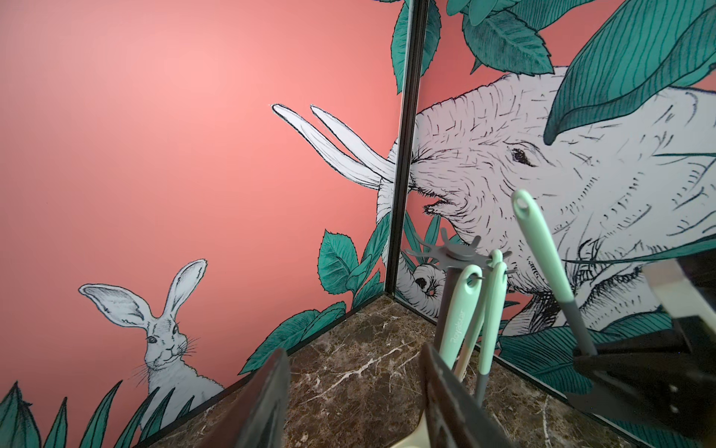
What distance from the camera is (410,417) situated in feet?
1.65

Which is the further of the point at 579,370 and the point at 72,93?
the point at 72,93

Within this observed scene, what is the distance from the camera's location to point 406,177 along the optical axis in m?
0.83

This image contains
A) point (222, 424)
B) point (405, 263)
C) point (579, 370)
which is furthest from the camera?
point (405, 263)

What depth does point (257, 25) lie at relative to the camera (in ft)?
1.50

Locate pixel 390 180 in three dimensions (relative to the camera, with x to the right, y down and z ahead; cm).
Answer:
(12.7, -11.3, 82.9)

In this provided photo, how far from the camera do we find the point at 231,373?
0.57 m

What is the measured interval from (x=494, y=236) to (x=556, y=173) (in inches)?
7.65

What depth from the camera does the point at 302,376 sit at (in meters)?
0.57

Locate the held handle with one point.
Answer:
(542, 248)

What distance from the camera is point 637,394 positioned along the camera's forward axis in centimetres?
22.5

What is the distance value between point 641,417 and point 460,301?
0.19m

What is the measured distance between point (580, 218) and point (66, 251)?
90.9 centimetres

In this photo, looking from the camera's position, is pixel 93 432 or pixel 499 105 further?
pixel 499 105

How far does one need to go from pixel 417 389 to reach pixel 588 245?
1.556ft

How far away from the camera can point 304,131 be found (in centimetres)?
57.2

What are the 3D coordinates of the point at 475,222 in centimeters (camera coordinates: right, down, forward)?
(34.7, 1.4, 70.2)

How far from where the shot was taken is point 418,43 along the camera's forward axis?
0.72 metres
